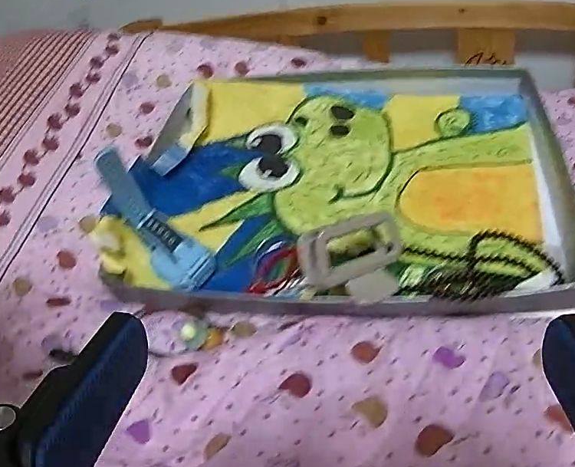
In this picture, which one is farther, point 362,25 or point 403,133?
point 362,25

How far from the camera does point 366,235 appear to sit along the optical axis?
345 millimetres

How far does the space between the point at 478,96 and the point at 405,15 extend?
50.2 centimetres

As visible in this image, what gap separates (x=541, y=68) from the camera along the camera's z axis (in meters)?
0.842

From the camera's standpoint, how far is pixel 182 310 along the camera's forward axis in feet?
1.125

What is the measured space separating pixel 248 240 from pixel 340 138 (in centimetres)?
13.3

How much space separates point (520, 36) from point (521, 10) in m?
0.069

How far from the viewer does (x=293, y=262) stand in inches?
13.89

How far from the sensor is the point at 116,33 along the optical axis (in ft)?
1.749

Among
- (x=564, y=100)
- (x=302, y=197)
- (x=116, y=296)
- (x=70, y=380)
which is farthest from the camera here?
(x=564, y=100)

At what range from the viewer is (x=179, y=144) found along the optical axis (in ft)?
1.492

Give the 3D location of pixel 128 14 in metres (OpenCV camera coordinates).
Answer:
(-0.404, -0.520, 1.021)

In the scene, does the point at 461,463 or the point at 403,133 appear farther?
the point at 403,133

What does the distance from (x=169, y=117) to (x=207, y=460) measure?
1.103 feet

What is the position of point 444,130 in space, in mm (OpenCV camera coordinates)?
(141, -92, 401)

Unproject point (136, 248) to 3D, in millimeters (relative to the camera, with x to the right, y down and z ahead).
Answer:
(-123, 14, 370)

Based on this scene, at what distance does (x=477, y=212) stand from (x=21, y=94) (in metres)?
0.485

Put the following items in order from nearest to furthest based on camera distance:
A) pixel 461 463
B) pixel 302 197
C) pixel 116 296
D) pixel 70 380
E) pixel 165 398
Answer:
pixel 70 380, pixel 461 463, pixel 165 398, pixel 116 296, pixel 302 197

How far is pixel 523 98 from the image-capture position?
394mm

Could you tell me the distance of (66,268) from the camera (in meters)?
0.364

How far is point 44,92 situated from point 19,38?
0.481 feet

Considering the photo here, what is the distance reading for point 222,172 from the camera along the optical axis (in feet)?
1.420
